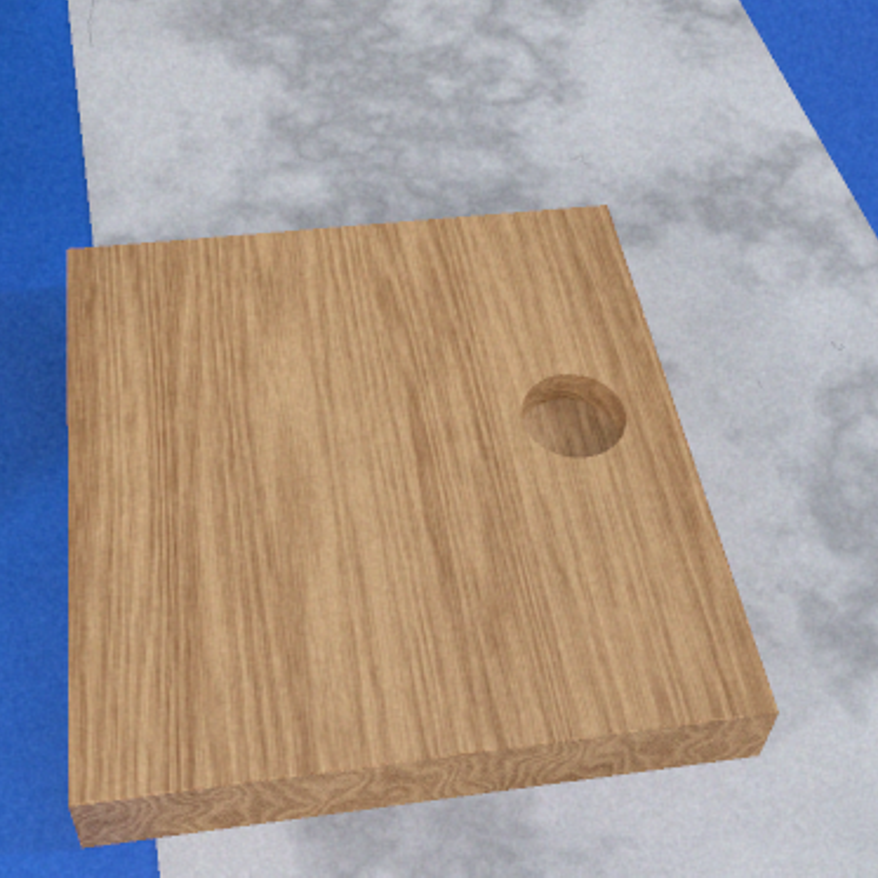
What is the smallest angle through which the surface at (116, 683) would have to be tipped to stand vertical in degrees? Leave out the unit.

90

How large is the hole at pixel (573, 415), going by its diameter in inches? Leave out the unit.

1.1

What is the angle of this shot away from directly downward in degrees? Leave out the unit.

37

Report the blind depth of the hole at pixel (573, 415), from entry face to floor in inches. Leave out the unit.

0.4

